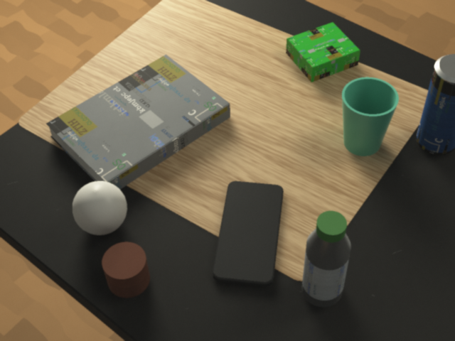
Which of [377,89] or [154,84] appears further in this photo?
[154,84]

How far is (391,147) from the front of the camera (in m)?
0.931

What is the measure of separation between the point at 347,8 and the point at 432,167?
5.404 feet

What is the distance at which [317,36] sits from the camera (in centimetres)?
103.7

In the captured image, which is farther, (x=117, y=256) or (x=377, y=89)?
(x=377, y=89)

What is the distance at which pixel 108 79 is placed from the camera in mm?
1033

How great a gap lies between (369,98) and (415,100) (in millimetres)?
109

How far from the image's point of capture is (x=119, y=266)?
0.775m

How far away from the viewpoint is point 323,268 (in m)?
0.721

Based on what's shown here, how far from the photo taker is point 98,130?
3.048 ft

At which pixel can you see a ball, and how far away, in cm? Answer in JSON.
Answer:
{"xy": [99, 207], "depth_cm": 80.7}

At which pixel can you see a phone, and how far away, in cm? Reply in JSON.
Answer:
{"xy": [249, 234], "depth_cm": 83.7}

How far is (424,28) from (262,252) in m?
1.768

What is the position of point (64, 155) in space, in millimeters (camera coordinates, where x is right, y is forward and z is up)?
(-219, 938, 20)

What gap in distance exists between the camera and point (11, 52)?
2.344m

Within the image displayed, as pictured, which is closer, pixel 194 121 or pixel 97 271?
pixel 97 271

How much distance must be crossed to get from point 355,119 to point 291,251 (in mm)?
183

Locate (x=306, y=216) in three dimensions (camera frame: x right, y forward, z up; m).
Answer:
(0.097, 0.861, -0.057)

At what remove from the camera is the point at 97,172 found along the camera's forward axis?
34.71 inches
